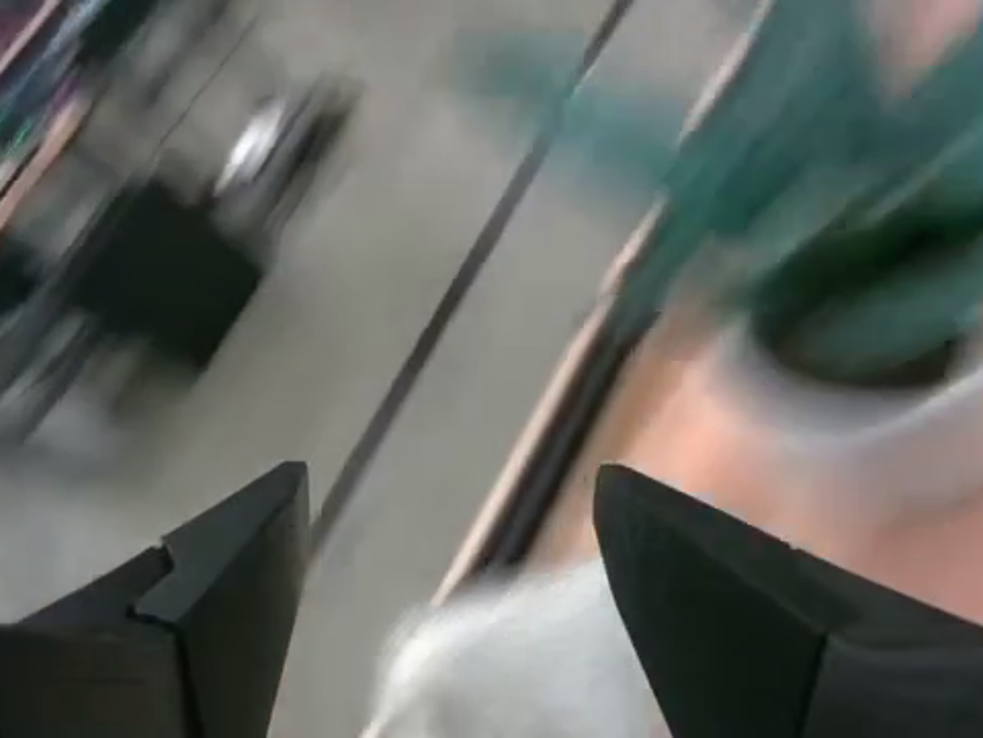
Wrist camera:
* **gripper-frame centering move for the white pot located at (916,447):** right 17.5 cm, down 4.8 cm
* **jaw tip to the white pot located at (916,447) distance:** 21.4 cm
